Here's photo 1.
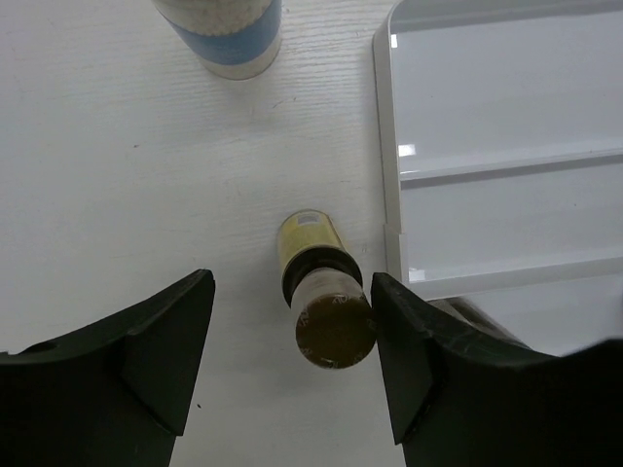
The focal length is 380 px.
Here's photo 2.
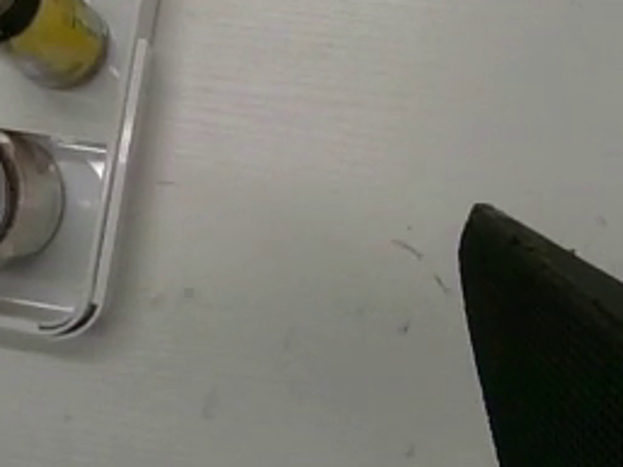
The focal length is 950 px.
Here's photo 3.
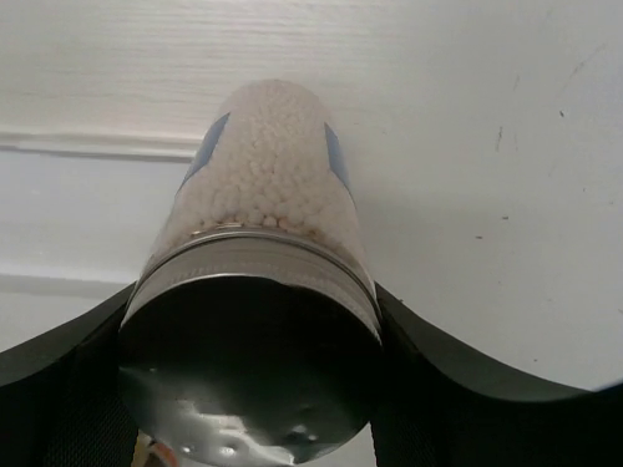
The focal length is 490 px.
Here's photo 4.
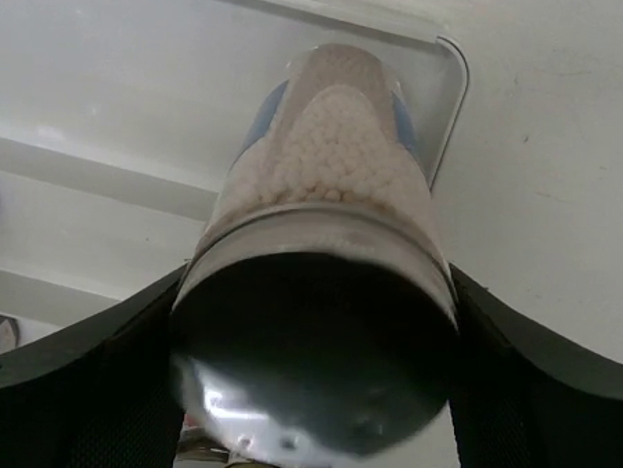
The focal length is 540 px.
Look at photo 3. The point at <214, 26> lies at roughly 31.1 centimetres from the camera.
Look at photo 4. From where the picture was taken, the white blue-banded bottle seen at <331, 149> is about 12.9 centimetres away.
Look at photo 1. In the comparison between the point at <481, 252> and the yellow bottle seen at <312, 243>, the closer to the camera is the yellow bottle seen at <312, 243>.
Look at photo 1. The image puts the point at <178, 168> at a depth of 26.1 centimetres.
